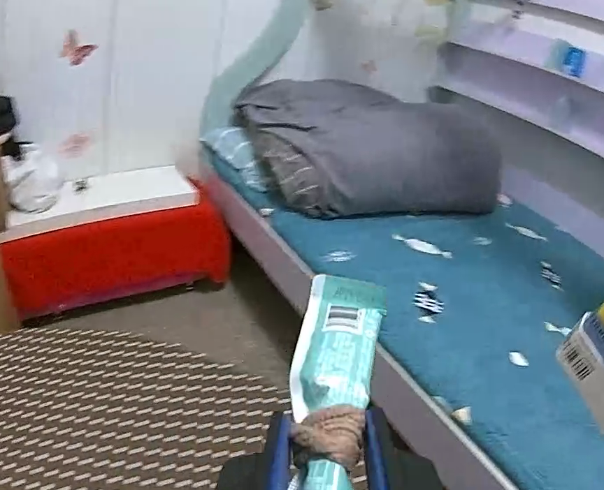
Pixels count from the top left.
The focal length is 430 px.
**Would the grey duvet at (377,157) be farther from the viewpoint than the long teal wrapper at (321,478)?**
Yes.

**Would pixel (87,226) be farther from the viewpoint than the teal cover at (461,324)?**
Yes.

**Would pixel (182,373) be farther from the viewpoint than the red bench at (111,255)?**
No.

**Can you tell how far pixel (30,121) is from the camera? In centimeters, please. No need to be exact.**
Looks like 125cm.

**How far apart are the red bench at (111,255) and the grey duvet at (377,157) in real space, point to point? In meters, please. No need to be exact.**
Around 0.88m.

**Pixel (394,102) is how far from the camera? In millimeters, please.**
1632mm from the camera.

